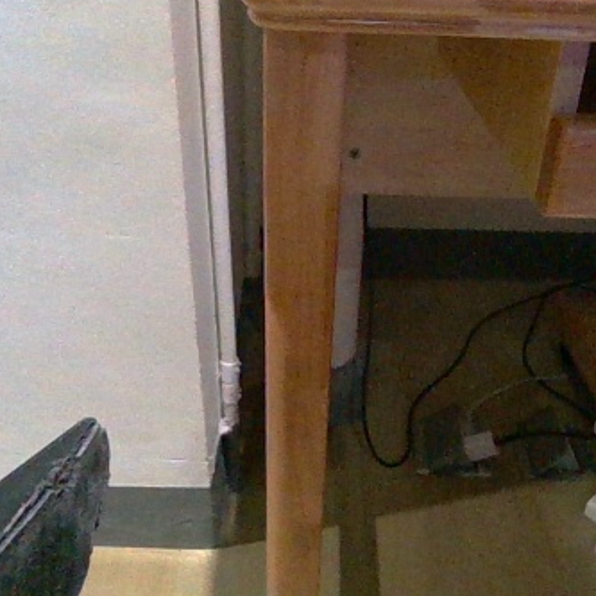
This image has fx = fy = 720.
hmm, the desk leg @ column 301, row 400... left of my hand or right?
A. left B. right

A

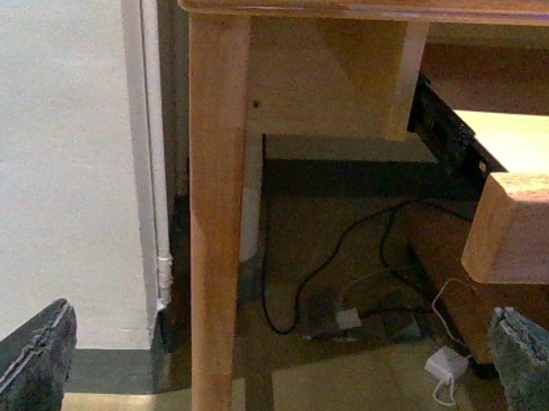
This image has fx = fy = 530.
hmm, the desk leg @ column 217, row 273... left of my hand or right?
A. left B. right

A

